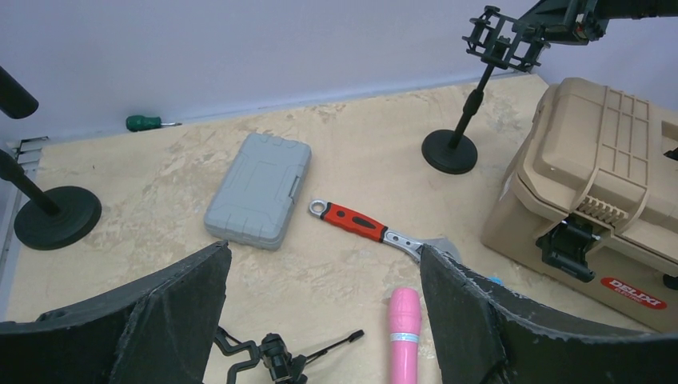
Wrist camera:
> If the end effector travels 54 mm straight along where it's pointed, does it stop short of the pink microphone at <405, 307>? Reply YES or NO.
YES
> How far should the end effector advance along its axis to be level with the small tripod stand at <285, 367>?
25 mm
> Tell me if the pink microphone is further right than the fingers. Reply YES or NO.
YES
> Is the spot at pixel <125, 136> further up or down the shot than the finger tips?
up
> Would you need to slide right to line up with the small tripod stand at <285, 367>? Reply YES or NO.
NO
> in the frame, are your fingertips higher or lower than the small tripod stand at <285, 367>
higher
